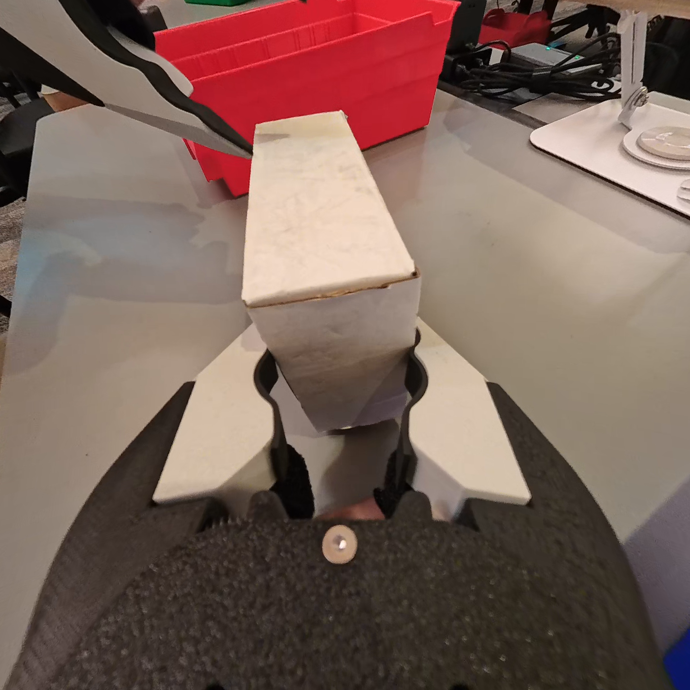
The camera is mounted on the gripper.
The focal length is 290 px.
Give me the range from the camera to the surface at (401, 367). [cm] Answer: 11.9
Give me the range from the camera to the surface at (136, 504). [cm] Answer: 5.9
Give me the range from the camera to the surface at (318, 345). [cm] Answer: 10.1
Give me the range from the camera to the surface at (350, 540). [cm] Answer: 5.1
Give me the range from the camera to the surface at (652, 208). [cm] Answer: 25.5
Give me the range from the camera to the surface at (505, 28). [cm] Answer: 182.5
